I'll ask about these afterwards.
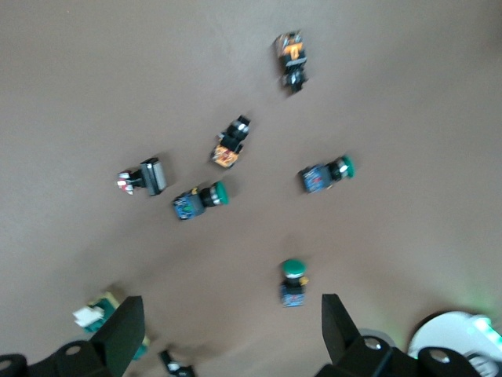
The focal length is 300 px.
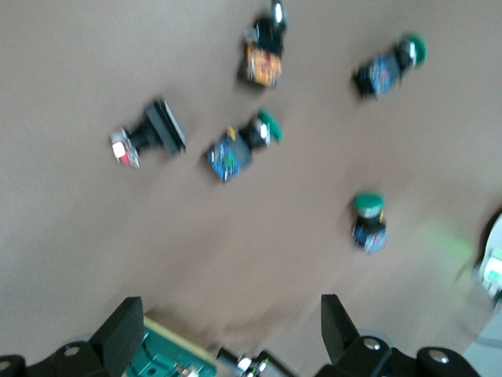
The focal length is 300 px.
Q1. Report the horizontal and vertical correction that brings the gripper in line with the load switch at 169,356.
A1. 7.9 cm to the left and 13.9 cm down

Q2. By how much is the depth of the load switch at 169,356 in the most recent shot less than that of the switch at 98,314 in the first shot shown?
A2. 13.1 cm

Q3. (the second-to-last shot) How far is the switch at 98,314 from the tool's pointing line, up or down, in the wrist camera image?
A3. 16.3 cm down

